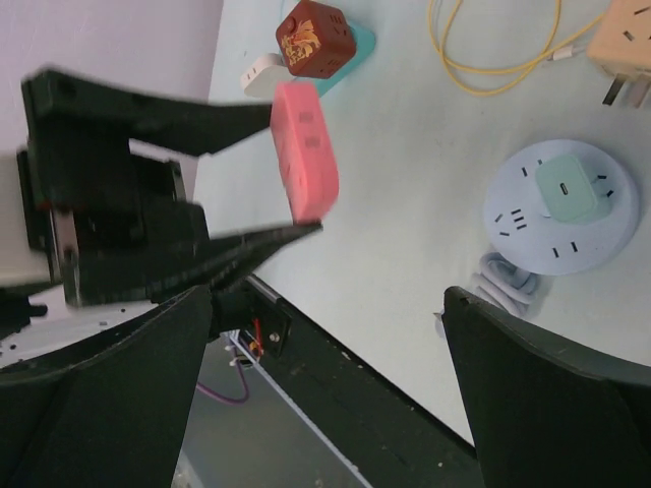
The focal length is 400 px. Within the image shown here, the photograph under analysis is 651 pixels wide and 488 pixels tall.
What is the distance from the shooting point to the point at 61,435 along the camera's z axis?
0.067 meters

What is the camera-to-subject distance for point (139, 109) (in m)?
0.199

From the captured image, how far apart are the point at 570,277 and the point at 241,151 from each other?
51.4 centimetres

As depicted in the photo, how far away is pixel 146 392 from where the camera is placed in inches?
3.85

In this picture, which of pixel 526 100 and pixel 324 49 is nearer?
pixel 526 100

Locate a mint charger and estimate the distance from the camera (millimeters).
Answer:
(568, 190), 245 millimeters

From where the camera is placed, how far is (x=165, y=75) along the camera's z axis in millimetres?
709

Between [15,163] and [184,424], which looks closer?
[184,424]

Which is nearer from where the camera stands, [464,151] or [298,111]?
[298,111]

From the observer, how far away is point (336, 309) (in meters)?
0.499

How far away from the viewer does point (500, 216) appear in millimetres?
316

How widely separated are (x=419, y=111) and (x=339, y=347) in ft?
0.948

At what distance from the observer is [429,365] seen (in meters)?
0.403

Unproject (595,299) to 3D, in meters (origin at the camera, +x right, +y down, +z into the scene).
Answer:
(0.199, 0.039, 0.296)

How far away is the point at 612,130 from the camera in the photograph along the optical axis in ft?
0.935

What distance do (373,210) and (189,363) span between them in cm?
34.9

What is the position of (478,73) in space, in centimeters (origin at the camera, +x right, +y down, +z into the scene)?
(13.5, -15.7, 35.8)

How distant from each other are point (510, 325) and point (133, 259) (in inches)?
6.24
